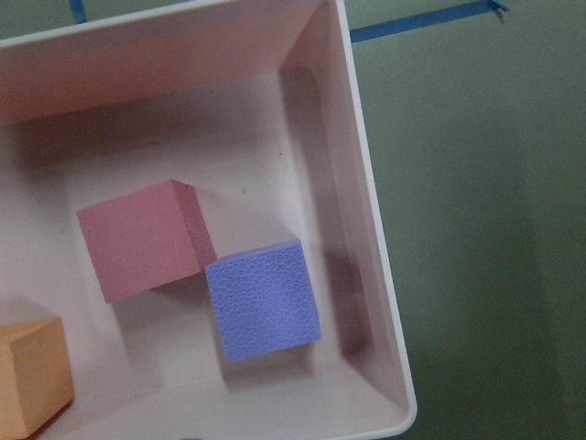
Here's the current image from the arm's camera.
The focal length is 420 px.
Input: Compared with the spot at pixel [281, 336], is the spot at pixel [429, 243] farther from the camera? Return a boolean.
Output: true
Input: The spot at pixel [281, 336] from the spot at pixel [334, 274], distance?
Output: 8.0 centimetres
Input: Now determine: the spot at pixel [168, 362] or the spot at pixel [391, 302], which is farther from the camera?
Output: the spot at pixel [168, 362]
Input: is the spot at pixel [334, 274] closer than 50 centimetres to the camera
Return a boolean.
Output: true
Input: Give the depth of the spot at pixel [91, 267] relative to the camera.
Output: 32.5 centimetres
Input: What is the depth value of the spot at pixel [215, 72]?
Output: 30.4 centimetres
